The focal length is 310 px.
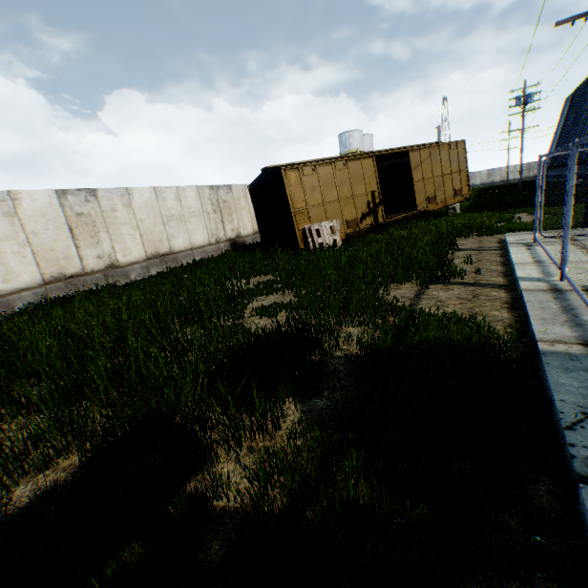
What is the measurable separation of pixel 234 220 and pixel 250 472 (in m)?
16.2

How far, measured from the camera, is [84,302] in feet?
27.7

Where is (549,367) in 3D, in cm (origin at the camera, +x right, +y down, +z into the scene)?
(252, 72, 299)

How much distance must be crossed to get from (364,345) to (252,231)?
15402 millimetres

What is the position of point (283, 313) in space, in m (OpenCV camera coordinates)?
(-0.22, 0.40, 6.30)

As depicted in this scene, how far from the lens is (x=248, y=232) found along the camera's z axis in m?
18.4

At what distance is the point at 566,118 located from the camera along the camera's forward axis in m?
40.7

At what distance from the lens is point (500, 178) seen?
65488 millimetres

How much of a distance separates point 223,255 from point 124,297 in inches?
303

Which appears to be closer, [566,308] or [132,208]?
[566,308]

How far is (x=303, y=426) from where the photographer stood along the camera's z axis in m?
2.75

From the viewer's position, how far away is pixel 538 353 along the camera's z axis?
3.29m

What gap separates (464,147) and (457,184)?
2.25m

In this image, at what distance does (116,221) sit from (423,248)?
11.1 meters

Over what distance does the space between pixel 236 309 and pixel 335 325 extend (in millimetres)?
2622

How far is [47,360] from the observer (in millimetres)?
4694

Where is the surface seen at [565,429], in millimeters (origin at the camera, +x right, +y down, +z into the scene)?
(2019, 1004, 2258)

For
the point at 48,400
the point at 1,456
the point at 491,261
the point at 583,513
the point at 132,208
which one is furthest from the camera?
the point at 132,208

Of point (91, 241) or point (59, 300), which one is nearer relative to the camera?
point (59, 300)

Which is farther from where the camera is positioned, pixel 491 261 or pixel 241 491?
pixel 491 261

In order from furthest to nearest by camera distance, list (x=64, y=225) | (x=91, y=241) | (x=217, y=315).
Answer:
(x=91, y=241)
(x=64, y=225)
(x=217, y=315)

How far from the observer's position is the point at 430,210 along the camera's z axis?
1670 cm

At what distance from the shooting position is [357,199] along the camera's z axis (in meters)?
13.9
